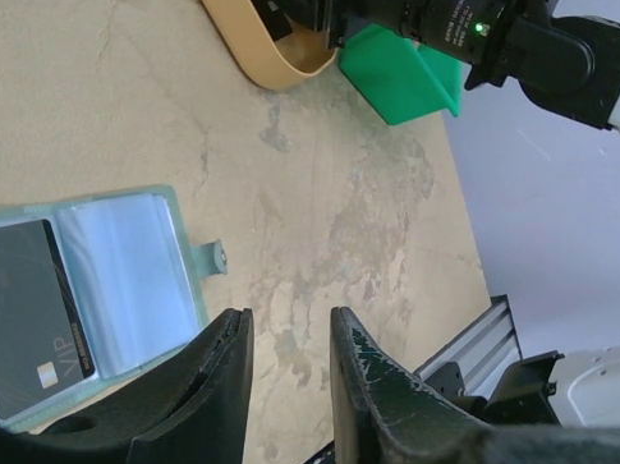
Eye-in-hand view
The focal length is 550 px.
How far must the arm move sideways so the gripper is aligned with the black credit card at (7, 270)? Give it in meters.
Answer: 0.140 m to the left
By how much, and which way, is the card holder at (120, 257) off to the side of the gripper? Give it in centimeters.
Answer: 10.3 cm to the left
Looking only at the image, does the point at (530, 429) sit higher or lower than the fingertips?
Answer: lower
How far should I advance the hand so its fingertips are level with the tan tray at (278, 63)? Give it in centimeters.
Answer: 28.9 cm
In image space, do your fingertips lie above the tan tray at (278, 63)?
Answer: no
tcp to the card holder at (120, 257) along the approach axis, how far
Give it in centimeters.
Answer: 11.3 cm
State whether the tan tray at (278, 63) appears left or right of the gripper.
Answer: left
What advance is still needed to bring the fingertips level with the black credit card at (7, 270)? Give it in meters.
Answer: 0.079 m
